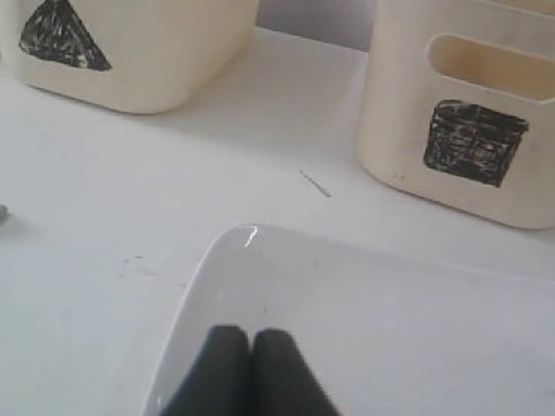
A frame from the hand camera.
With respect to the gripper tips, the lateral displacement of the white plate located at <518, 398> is 13.3 centimeters right.
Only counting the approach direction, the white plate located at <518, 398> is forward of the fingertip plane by 19.6 centimeters.
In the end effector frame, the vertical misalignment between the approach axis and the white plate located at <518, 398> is 15.4 centimeters down.
